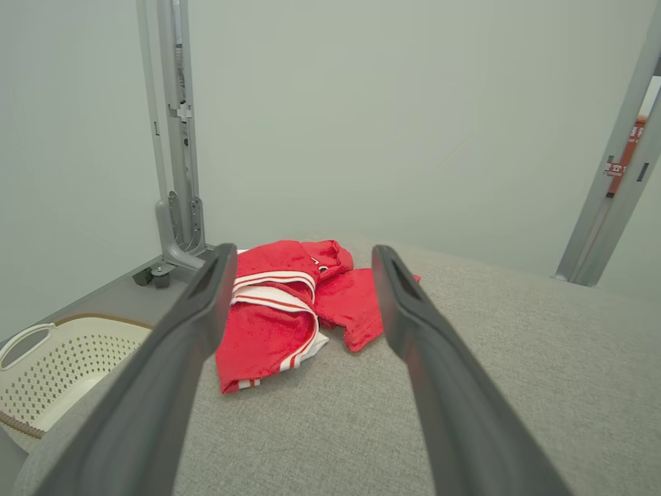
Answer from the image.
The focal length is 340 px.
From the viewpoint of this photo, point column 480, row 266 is 0.498 m away.
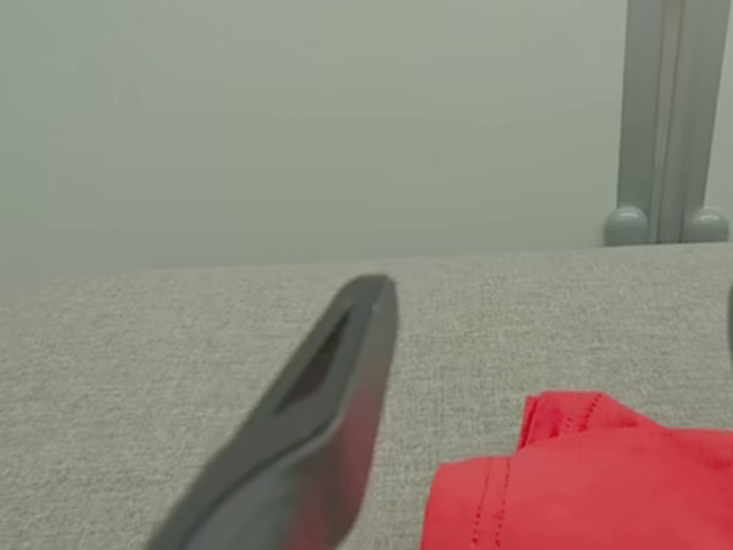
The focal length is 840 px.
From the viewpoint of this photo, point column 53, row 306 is 0.399 m away.
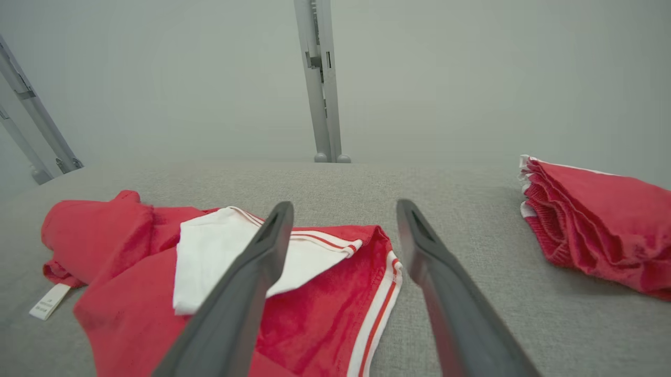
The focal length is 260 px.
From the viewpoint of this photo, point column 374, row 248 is 0.221 m away.
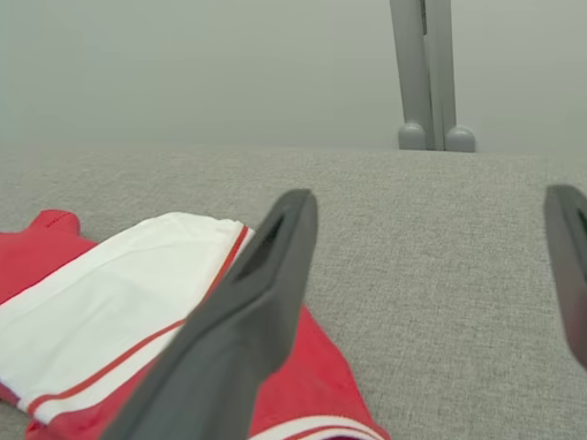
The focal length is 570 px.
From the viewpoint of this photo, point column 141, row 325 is 0.274 m away.
